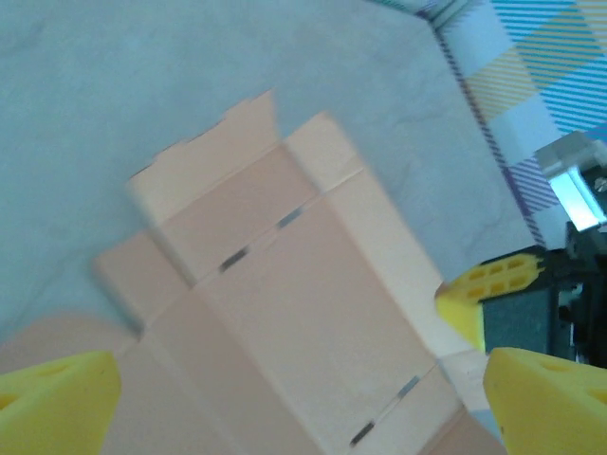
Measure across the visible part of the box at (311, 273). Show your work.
Real size ≈ 20.6 cm
Edge pixels: (98, 273), (438, 273)
Size in the image = 438 − 98 = 340 px
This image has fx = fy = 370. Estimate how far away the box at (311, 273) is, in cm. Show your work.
Depth = focal length × real size / size in the image = 370 × 20.6 / 340 = 22.4 cm
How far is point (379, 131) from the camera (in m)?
0.413
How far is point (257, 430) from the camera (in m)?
0.222
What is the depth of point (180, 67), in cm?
28.3
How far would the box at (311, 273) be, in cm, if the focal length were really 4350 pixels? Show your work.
Depth = focal length × real size / size in the image = 4350 × 20.6 / 340 = 263.6 cm
